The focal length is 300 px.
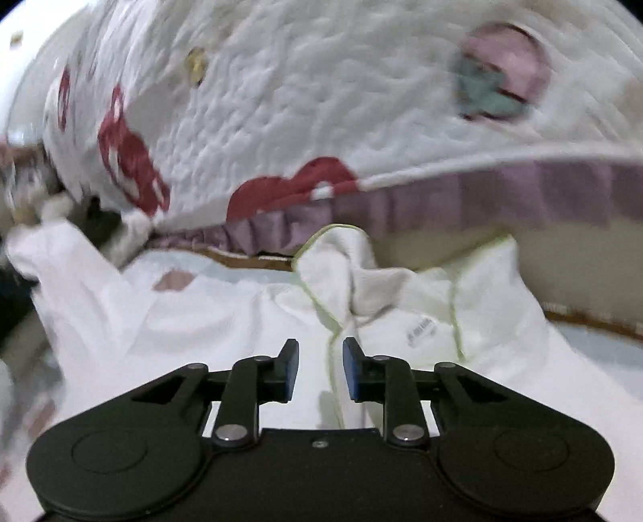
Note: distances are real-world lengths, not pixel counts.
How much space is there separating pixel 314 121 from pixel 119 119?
0.350 metres

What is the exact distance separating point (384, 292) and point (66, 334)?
1.396ft

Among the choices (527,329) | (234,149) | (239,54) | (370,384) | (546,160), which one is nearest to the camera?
(370,384)

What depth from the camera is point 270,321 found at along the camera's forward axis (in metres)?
0.267

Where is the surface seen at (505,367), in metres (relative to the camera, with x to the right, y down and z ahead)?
(0.131, 0.064, 0.175)

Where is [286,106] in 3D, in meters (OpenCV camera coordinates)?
(-0.028, -0.146, 0.227)

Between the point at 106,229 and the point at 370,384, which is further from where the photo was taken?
the point at 106,229

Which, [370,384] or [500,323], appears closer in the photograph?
[370,384]

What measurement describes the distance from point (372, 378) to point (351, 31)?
0.221 metres

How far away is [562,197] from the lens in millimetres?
147

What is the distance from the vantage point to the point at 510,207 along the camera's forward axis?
177mm

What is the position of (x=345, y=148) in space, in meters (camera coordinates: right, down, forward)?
(0.021, -0.104, 0.229)

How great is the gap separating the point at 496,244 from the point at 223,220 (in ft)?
1.025

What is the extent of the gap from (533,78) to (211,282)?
372 mm

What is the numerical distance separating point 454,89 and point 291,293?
0.743 ft

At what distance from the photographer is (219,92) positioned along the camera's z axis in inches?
9.80

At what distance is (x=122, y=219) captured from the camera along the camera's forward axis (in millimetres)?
446

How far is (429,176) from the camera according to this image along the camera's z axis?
0.204 m

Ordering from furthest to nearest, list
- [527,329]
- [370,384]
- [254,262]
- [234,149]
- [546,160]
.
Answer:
[254,262] → [234,149] → [527,329] → [546,160] → [370,384]

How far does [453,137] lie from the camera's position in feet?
0.585

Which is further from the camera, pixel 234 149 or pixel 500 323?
pixel 234 149

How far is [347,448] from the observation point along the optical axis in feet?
0.172

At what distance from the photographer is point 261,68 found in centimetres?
21.3
